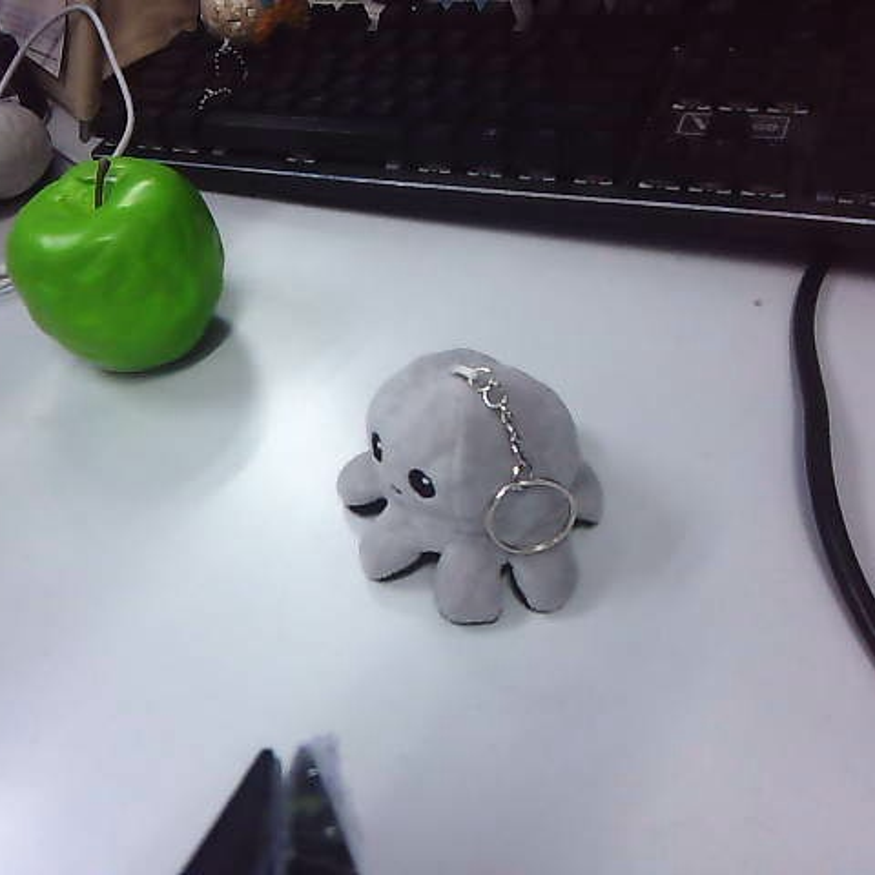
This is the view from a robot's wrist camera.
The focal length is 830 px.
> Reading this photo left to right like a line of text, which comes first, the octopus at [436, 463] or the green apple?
the green apple
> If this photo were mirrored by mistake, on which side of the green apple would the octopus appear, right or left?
left
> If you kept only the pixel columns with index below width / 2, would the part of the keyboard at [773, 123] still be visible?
no
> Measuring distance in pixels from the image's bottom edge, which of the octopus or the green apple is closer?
the octopus
